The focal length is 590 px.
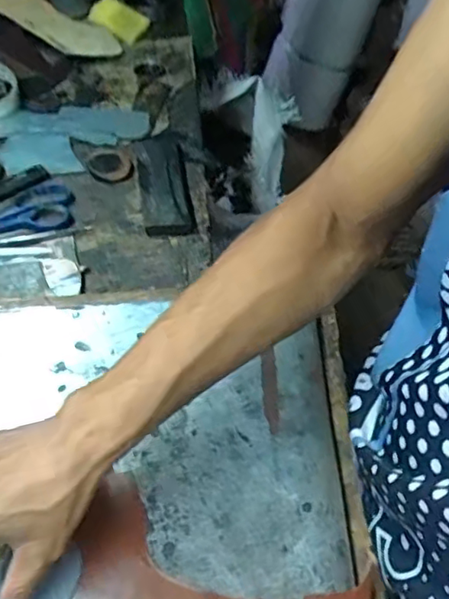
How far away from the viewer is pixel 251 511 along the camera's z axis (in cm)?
44.8

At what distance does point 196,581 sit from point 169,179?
17.93 inches

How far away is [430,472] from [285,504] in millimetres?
155

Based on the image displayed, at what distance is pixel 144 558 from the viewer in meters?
0.430

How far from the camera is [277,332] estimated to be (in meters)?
0.409

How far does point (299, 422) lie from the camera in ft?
1.603

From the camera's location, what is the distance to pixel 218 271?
15.79 inches

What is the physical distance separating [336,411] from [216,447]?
0.108 m

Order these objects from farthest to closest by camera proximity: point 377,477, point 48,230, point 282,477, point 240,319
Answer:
point 48,230
point 282,477
point 240,319
point 377,477

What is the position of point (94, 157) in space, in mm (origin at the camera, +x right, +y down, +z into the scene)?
(-160, -173, 740)

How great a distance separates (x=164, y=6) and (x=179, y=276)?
627 mm

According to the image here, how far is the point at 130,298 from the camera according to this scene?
1.889 ft

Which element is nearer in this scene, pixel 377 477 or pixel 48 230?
pixel 377 477

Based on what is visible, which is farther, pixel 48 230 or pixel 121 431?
pixel 48 230

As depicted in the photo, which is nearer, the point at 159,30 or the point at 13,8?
the point at 13,8

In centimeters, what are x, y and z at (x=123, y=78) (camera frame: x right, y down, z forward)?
(-14.9, -32.6, 89.7)

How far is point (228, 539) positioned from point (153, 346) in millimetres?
163

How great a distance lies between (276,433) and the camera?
0.485 m

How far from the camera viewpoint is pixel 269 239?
1.319 feet

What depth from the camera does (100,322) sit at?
1.825ft

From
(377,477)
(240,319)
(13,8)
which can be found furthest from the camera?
(13,8)

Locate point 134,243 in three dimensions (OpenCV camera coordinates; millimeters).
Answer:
(-100, -62, 660)

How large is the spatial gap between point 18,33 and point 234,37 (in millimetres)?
437
